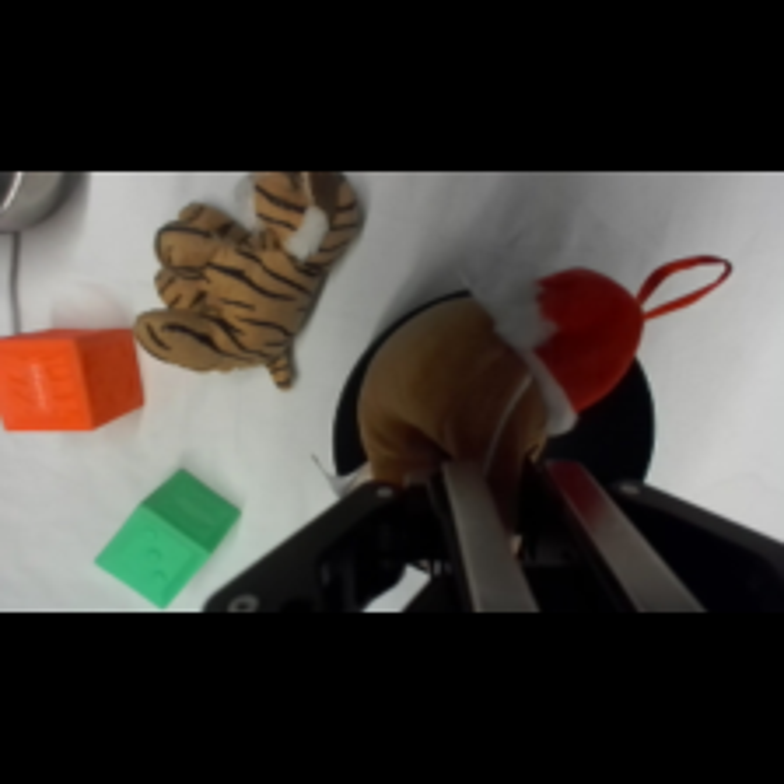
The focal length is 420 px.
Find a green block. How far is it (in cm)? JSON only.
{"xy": [166, 533], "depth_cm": 26.4}
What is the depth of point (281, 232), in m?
0.22
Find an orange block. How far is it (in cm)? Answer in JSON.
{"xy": [71, 376], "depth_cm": 24.1}
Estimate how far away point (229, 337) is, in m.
0.22
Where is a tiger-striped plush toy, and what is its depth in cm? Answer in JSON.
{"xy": [246, 281], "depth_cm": 21.6}
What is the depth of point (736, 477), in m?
0.30
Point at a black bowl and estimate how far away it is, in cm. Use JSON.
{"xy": [635, 439], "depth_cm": 24.0}
